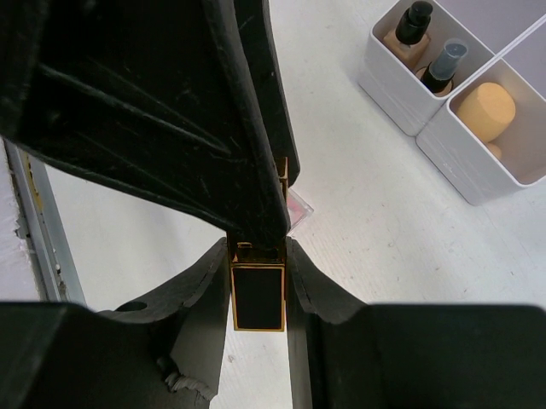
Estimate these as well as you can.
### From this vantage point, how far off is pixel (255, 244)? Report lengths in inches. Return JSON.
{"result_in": 4.5}

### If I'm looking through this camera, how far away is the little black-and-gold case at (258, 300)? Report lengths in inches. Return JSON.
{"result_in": 5.3}

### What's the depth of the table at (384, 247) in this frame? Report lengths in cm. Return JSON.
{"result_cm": 31.7}

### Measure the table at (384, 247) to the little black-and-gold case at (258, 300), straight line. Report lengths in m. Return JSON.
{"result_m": 0.213}

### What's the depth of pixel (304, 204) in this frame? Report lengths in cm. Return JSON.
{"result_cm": 32.0}

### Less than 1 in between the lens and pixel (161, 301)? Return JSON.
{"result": false}

